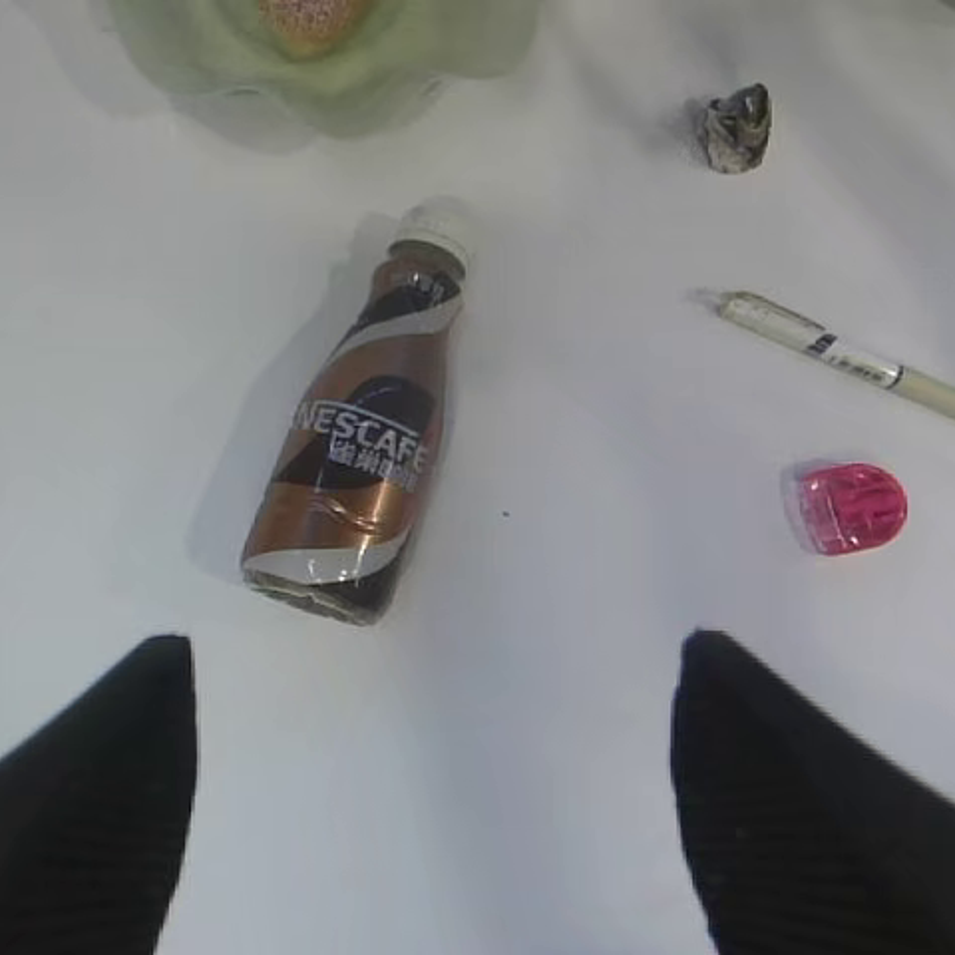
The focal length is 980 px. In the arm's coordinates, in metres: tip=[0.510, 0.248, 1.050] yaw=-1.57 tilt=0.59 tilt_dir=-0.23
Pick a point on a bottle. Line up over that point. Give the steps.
Bottle: pixel (349, 488)
Going straight down, the gripper lands at: (322, 664)
Error right in the picture ~ 0.004 m
Error up in the picture ~ 0.061 m
Picture right, in the arm's axes = (cos(yaw), sin(yaw)) = (cos(-1.57), sin(-1.57)) = (0.001, -1.000)
Picture up, in the arm's axes = (-sin(yaw), cos(yaw)) = (1.000, 0.001)
Move = error right * picture right + error up * picture up = 0.004 * (0.001, -1.000) + 0.061 * (1.000, 0.001) = (0.061, -0.004) m
New position = tip + move = (0.510, 0.248) + (0.061, -0.004) = (0.571, 0.244) m
Length of the move = sqrt(0.061**2 + (-0.004)**2) = 0.061 m
Lined up before the move (within 0.02 m)? 0.061 >= 0.02, so no
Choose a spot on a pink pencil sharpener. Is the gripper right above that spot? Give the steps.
Pink pencil sharpener: pixel (852, 508)
Going straight down, the gripper lands at: (322, 664)
Error right in the picture ~ 0.221 m
Error up in the picture ~ 0.067 m
Picture right, in the arm's axes = (cos(yaw), sin(yaw)) = (cos(-1.57), sin(-1.57)) = (0.001, -1.000)
Picture up, in the arm's axes = (-sin(yaw), cos(yaw)) = (1.000, 0.001)
Move = error right * picture right + error up * picture up = 0.221 * (0.001, -1.000) + 0.067 * (1.000, 0.001) = (0.067, -0.221) m
New position = tip + move = (0.510, 0.248) + (0.067, -0.221) = (0.577, 0.027) m
Length of the move = sqrt(0.067**2 + (-0.221)**2) = 0.231 m
Lined up (within 0.02 m)? 0.231 >= 0.02, so no
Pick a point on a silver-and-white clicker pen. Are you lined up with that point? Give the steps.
Silver-and-white clicker pen: pixel (747, 309)
Going straight down, the gripper lands at: (322, 664)
Error right in the picture ~ 0.183 m
Error up in the picture ~ 0.155 m
Picture right, in the arm's axes = (cos(yaw), sin(yaw)) = (cos(-1.57), sin(-1.57)) = (0.001, -1.000)
Picture up, in the arm's axes = (-sin(yaw), cos(yaw)) = (1.000, 0.001)
Move = error right * picture right + error up * picture up = 0.183 * (0.001, -1.000) + 0.155 * (1.000, 0.001) = (0.155, -0.183) m
New position = tip + move = (0.510, 0.248) + (0.155, -0.183) = (0.665, 0.065) m
Length of the move = sqrt(0.155**2 + (-0.183)**2) = 0.240 m
Lined up (within 0.02 m)? 0.240 >= 0.02, so no
